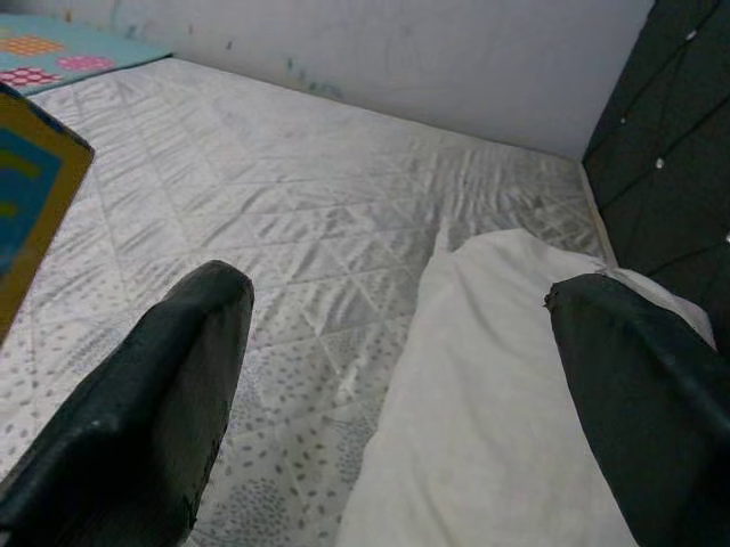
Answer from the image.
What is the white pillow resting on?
The quilted bed cover
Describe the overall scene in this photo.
The photo shows a bed or mattress with a pale, quilted, patterned cover, and a white pillow lying on it between two dark gripper fingers. A plain light wall runs along the back, with a dark, studded panel on the right. Part of a yellow and blue object shows at the left edge, and a light teal item with colourful patches is in the top left corner.
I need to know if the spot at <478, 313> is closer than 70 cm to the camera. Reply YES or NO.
YES
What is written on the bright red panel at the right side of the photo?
The panel on the right is dark grey or black rather than red, and no writing is visible on it.
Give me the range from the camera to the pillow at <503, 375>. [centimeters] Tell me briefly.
Looking through the camera, the pillow at <503, 375> is about 35.7 cm away.
